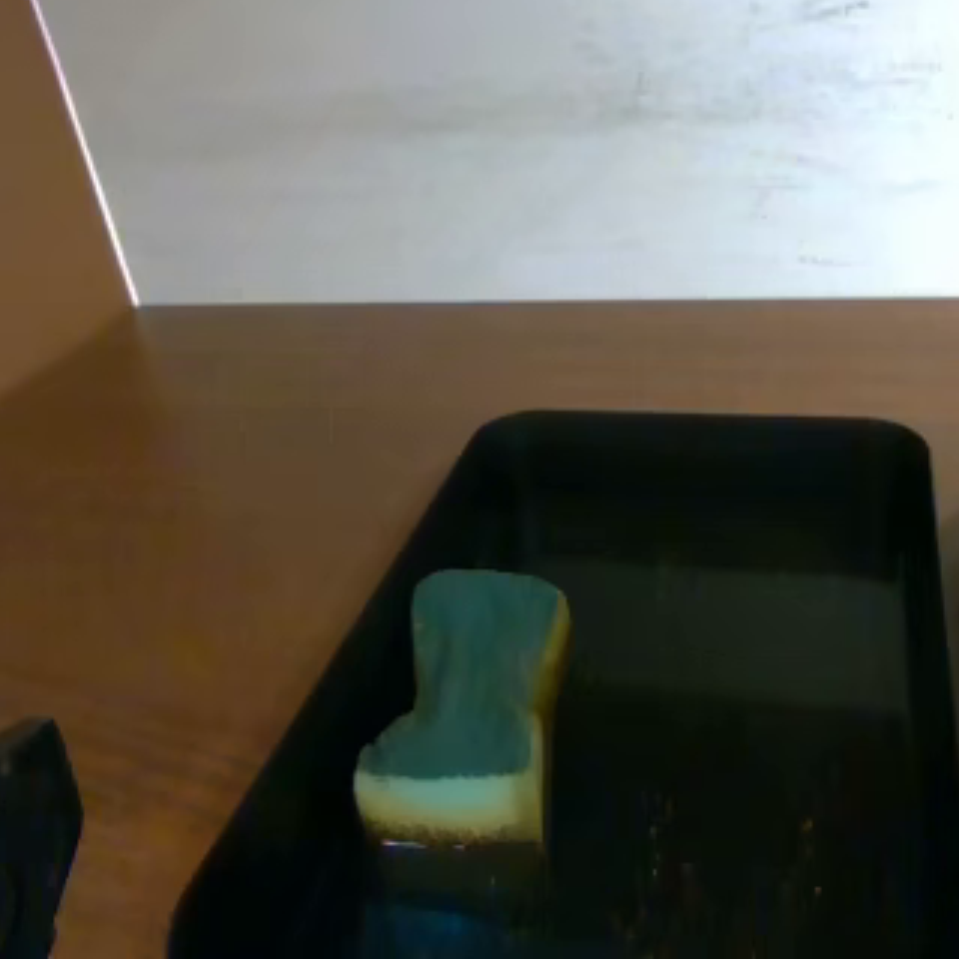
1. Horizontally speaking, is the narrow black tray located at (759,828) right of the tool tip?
yes
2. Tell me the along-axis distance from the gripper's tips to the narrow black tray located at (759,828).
Around 5.2 inches to go.
